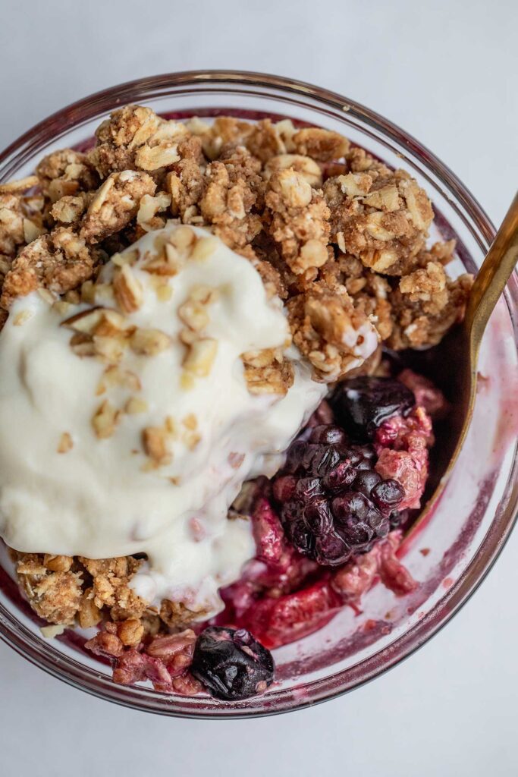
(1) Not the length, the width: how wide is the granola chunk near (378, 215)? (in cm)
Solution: Approximately 1.8 centimeters.
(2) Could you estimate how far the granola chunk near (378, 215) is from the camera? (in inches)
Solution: Approximately 7.8 inches.
